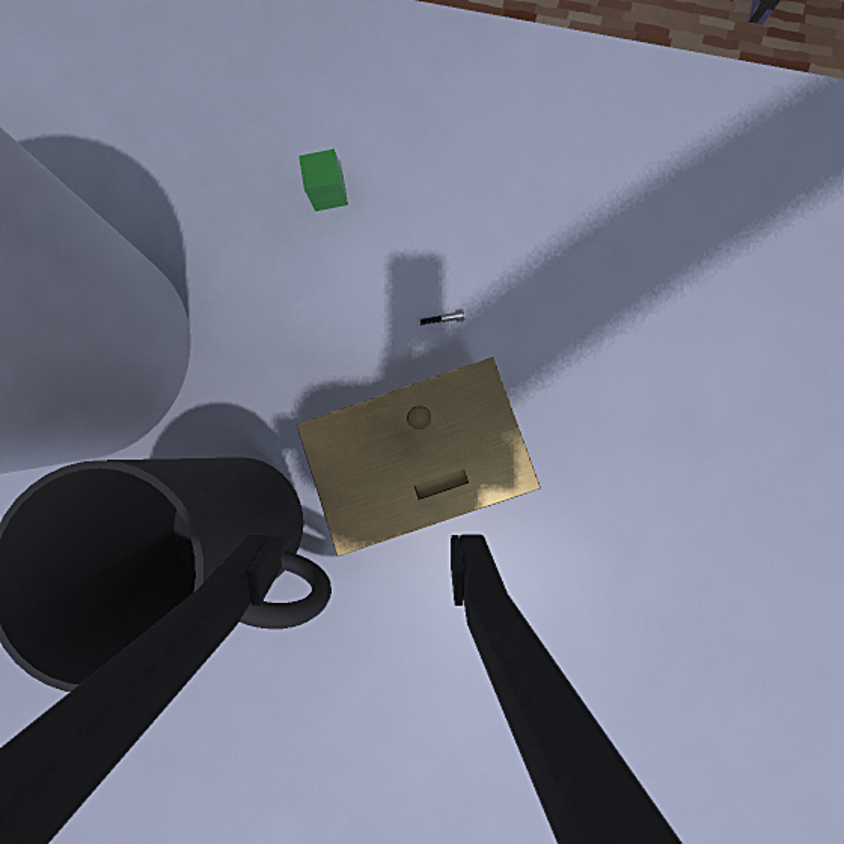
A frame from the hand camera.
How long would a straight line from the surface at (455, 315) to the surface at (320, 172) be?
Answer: 12.0 cm
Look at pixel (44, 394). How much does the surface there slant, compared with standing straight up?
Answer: 7°
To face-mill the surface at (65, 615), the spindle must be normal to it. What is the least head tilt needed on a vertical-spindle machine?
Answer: 90°
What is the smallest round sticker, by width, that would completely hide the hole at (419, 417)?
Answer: 1.2 cm
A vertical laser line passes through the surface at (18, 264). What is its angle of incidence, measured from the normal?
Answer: 84°
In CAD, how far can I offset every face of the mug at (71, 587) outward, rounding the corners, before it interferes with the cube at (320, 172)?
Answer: 16.9 cm
